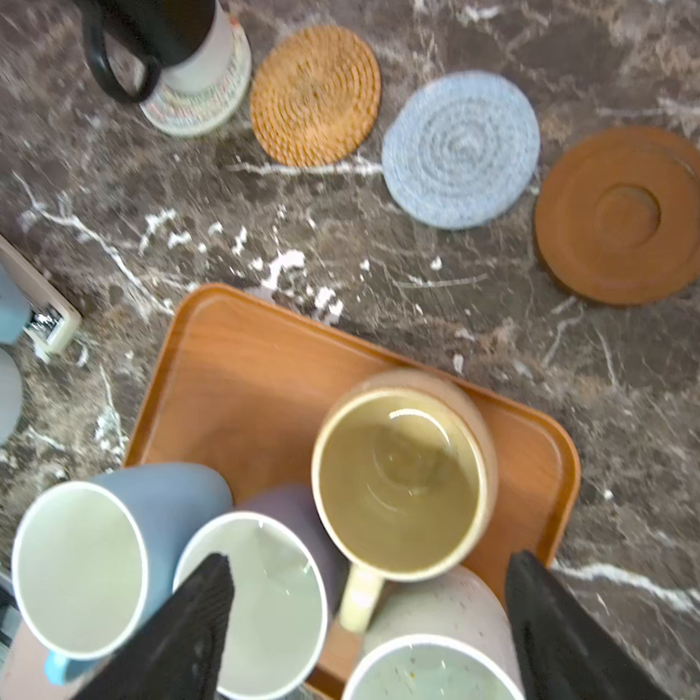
What's the minimum gripper opening that fits around the light blue coaster near (460, 154), in centimeters? Round it. Write numbers in words. Answer: ten centimetres
Length of the straight line joining the black cup near (161, 30) and the light blue coaster near (460, 154), in centimeters? Round it. Write numbers in words. Answer: twenty-two centimetres
Along the viewing direction, how far away is the tan rattan coaster near (317, 86), in centimeters? Round it. Write numbers in words. Answer: thirty-one centimetres
